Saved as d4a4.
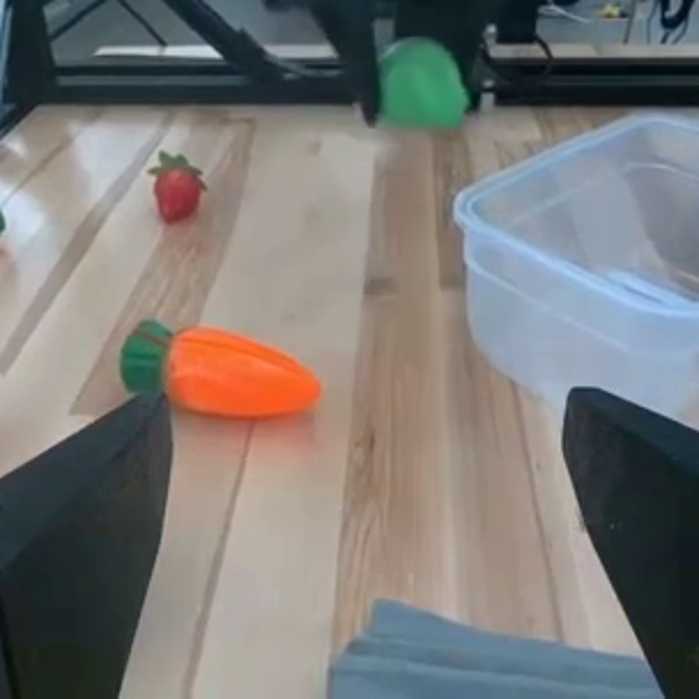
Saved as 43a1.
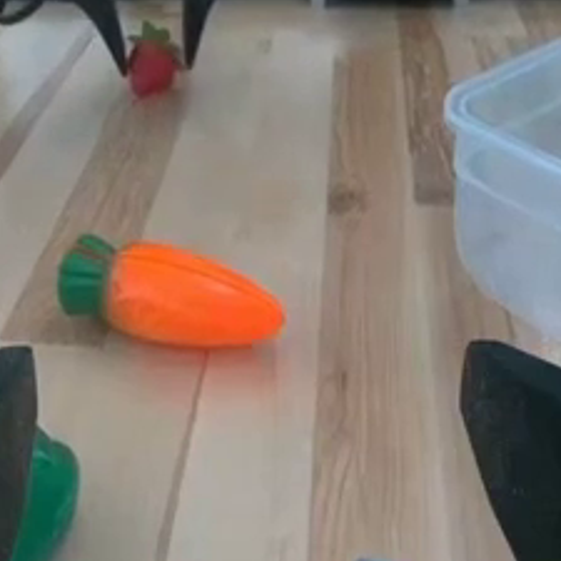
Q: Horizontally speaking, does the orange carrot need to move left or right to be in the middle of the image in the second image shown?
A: right
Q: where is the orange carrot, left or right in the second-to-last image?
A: left
